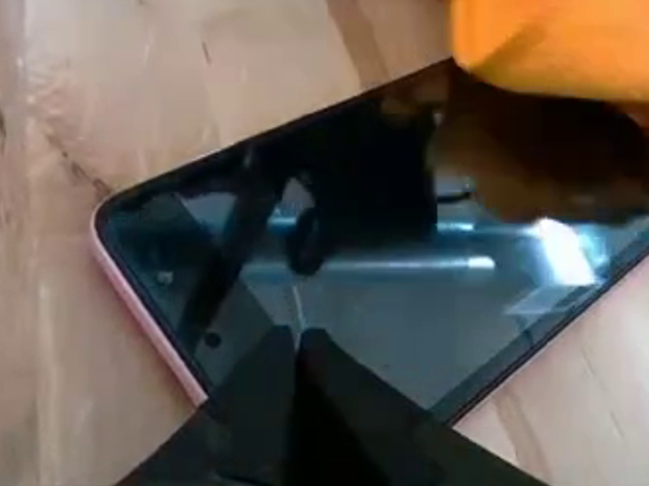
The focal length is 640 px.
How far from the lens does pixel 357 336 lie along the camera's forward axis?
118 mm

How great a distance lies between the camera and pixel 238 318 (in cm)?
11.1

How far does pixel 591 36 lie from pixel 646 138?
0.042 m

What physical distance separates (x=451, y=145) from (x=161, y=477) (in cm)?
10.8

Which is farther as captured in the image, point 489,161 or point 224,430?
point 489,161

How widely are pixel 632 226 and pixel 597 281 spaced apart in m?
0.020

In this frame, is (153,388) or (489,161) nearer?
(153,388)

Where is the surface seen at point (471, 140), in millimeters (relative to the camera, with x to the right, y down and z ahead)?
(32, -23, 150)

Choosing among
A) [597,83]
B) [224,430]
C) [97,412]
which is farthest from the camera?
[597,83]

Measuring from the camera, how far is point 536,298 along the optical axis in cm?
13.3

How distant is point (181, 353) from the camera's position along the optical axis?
4.12 inches

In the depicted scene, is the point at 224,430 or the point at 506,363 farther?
the point at 506,363

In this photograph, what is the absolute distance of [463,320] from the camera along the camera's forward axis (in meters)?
0.125

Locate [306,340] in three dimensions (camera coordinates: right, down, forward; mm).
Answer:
(-3, 16, 103)

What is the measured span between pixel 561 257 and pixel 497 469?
0.279 ft

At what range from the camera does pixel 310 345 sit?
0.324 feet

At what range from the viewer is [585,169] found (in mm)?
155

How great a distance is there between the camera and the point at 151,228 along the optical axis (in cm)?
11.3

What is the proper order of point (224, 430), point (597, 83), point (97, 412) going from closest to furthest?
1. point (224, 430)
2. point (97, 412)
3. point (597, 83)

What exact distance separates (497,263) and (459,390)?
0.029 m

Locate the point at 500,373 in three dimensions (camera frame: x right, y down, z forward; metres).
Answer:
(0.033, 0.025, 0.125)

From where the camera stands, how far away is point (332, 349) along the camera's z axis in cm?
9.7
